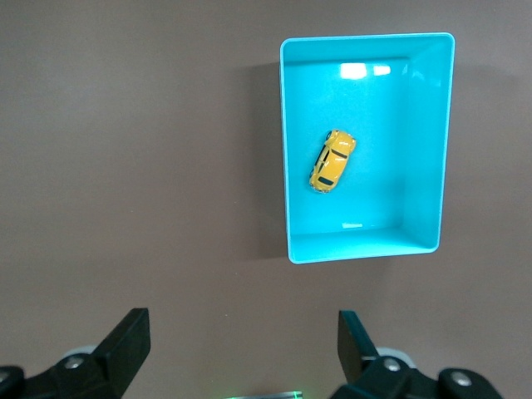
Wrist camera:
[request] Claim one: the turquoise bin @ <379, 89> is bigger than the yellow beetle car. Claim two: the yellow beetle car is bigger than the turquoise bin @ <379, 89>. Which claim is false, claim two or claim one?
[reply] claim two
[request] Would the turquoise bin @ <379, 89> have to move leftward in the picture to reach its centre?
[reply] yes
